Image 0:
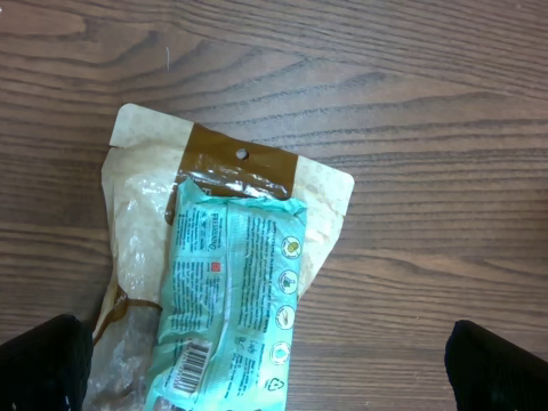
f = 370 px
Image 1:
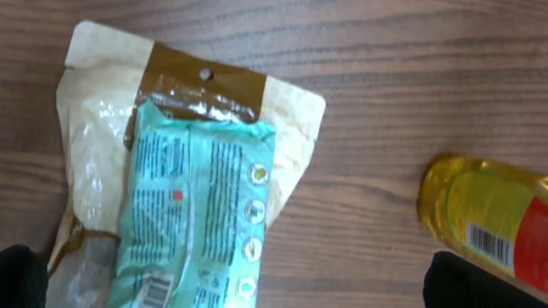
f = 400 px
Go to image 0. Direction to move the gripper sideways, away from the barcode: right.
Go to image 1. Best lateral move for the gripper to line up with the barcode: right.
